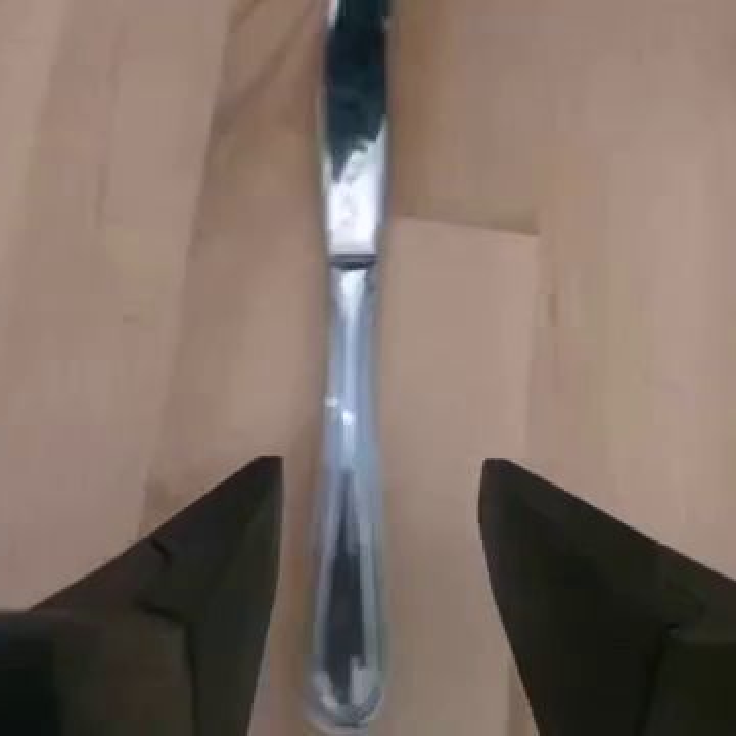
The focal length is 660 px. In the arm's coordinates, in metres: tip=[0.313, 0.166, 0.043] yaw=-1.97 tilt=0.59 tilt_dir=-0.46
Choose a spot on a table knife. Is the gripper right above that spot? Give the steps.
Table knife: at (348, 389)
Spot straight below the gripper: (364, 498)
Offset right in the picture ≈ -0.004 m
Offset up in the picture ≈ 0.027 m
Picture right, in the arm's axes = (cos(yaw), sin(yaw)) = (cos(-1.97), sin(-1.97)) = (-0.389, -0.921)
Picture up, in the arm's axes = (-sin(yaw), cos(yaw)) = (0.921, -0.389)
Move = offset right · picture right + offset up · picture up = -0.004 · (-0.389, -0.921) + 0.027 · (0.921, -0.389) = (0.026, -0.007) m
Goal = tip + move = (0.313, 0.166) + (0.026, -0.007) = (0.339, 0.159) m
Distance to move = √(0.026² + (-0.007)²) = 0.027 m
Lined up (within 0.02 m)? 0.027 ≥ 0.02, so no
